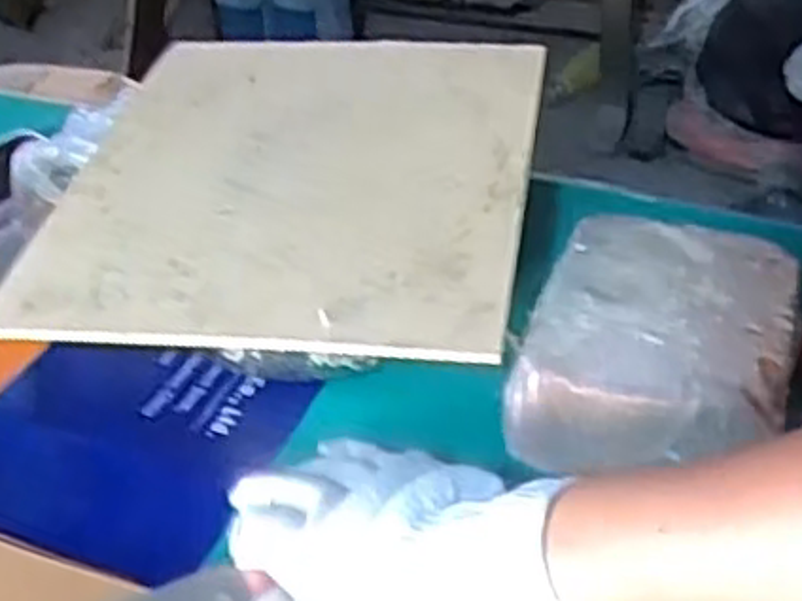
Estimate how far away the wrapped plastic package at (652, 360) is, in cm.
53.7
